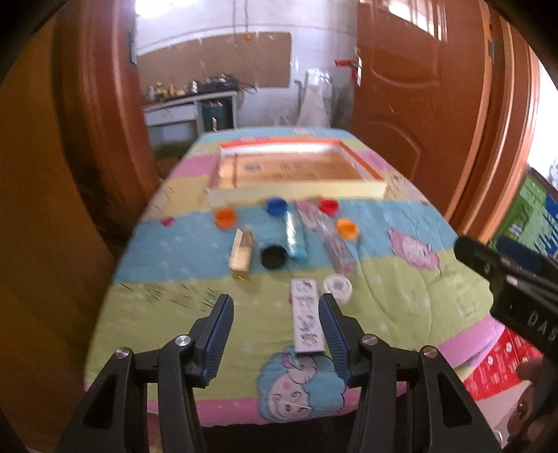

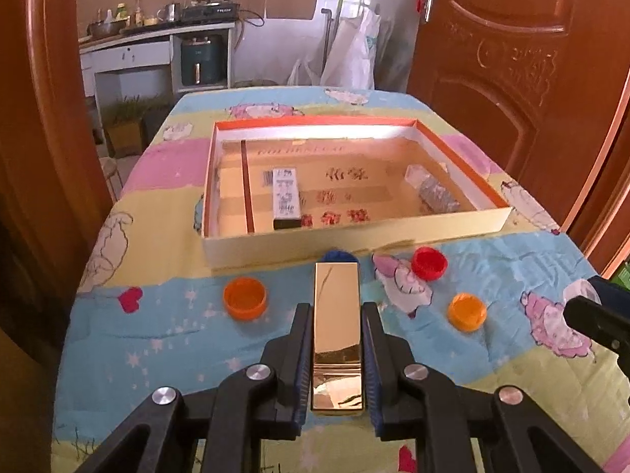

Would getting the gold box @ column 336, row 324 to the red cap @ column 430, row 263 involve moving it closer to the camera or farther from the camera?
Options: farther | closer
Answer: farther
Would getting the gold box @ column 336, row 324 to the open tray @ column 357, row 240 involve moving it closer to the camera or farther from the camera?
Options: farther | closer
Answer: farther
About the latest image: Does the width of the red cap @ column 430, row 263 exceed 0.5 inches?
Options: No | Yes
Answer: Yes
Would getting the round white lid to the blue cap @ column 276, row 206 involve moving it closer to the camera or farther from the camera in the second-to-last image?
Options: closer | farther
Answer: farther
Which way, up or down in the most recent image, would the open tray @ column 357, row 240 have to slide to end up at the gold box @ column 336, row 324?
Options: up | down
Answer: down
